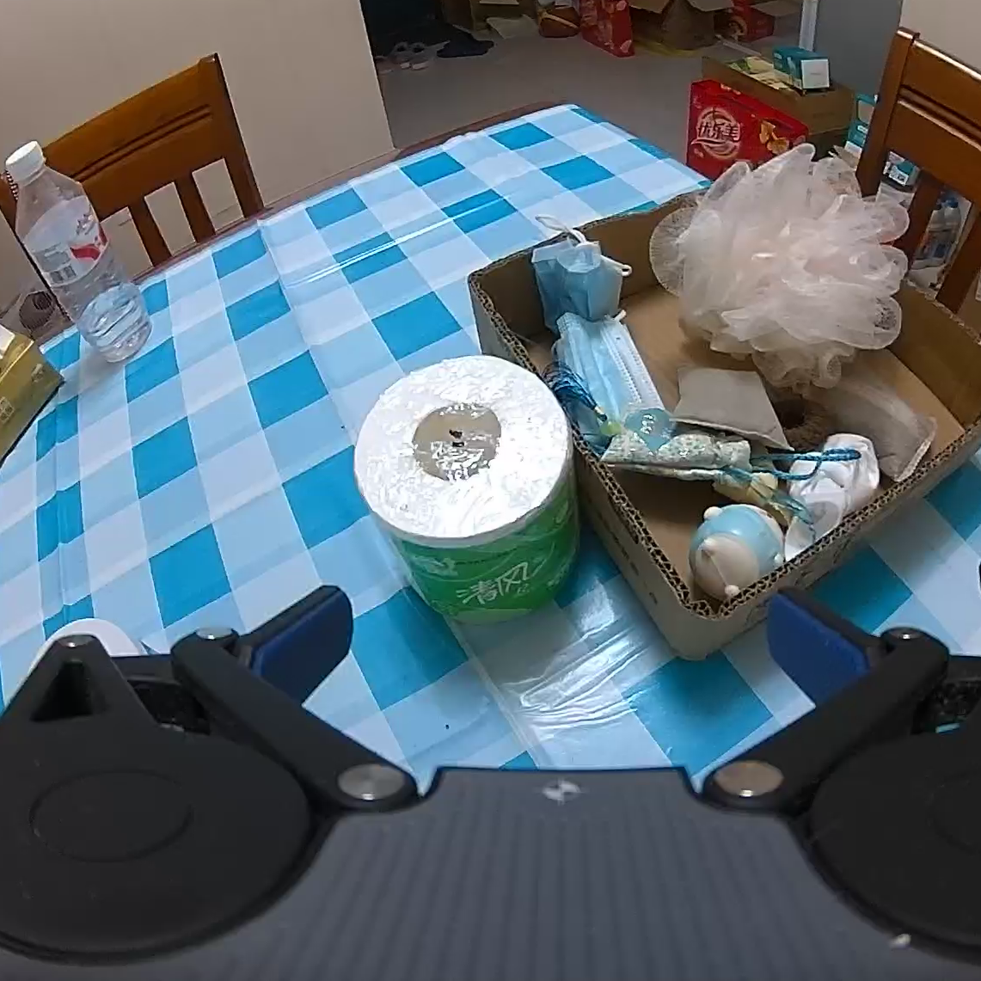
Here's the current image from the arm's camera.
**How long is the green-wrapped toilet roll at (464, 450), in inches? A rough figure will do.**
I'd put the green-wrapped toilet roll at (464, 450) at 5 in.

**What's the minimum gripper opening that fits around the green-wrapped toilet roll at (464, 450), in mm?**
Around 89 mm, I'd say.

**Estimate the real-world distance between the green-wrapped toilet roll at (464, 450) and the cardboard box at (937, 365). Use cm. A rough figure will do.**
The distance is about 32 cm.

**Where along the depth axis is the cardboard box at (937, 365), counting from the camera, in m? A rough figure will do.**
About 0.38 m.

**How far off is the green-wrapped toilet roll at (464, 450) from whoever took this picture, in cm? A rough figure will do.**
Its depth is about 28 cm.

